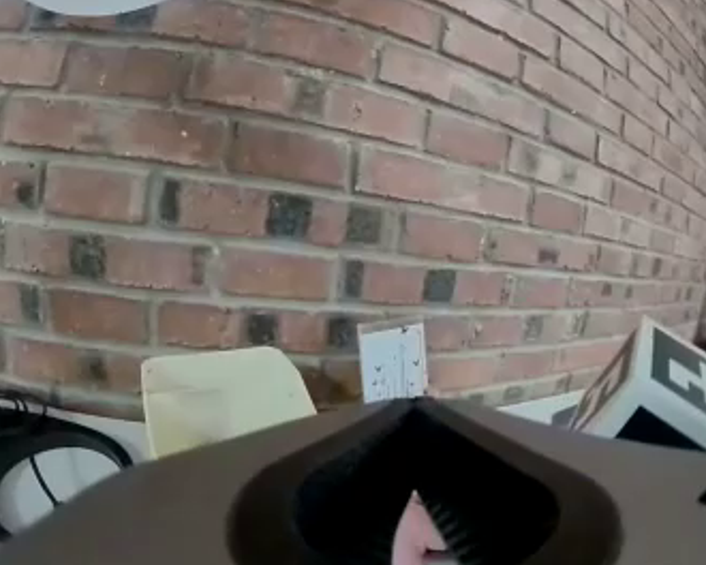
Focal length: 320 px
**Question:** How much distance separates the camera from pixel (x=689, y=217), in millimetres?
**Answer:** 504

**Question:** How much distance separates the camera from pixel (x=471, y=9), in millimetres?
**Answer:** 283

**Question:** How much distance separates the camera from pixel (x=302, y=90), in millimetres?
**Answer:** 277

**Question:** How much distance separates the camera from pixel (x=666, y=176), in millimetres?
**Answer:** 445

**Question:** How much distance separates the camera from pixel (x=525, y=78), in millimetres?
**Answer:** 322

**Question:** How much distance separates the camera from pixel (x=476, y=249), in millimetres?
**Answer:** 369

